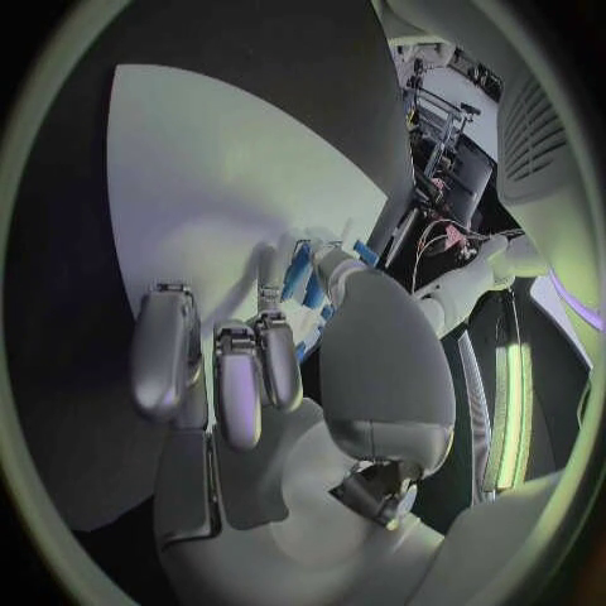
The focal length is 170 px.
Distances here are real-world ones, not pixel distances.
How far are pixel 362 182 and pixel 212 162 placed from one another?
0.595 feet

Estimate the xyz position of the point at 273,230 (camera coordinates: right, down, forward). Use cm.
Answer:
(-1.8, -4.2, 11.9)

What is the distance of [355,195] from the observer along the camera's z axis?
184mm

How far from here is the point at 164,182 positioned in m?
0.05

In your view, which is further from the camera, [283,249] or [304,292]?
[304,292]

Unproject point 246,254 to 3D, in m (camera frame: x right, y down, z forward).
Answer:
(-0.035, -0.026, 0.112)

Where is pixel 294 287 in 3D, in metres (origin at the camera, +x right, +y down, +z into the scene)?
(-0.003, -0.011, 0.159)

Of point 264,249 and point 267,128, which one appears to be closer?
point 267,128

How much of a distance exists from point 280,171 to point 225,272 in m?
0.06

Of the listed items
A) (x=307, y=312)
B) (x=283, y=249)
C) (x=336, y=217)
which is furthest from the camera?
(x=307, y=312)

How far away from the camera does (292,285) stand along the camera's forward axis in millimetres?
153

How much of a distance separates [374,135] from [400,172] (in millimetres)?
208

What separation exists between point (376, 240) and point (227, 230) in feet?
1.43

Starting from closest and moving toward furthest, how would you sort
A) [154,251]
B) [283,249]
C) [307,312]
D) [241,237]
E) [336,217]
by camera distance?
[154,251] → [241,237] → [283,249] → [336,217] → [307,312]

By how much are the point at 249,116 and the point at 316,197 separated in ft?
0.27

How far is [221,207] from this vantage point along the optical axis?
0.260 feet

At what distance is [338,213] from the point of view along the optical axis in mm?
179

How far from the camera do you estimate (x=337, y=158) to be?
12.5 centimetres

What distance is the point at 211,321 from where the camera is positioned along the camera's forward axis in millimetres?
118

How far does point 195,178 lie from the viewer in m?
0.06

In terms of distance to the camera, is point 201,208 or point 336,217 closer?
point 201,208

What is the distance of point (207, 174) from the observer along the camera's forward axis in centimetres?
6.4
